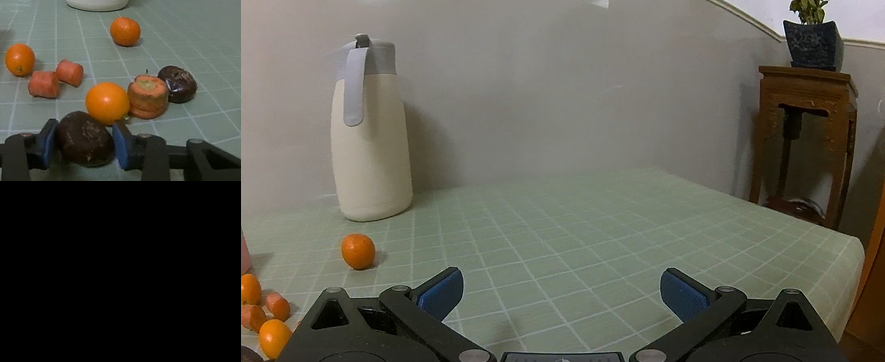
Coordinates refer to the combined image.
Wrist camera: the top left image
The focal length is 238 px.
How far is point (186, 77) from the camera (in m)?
0.198
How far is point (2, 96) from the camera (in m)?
0.204
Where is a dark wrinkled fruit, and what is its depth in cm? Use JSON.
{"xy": [84, 141], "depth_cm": 13.0}
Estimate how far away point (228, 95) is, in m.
0.212
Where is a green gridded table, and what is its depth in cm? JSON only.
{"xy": [203, 32], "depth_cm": 36.0}
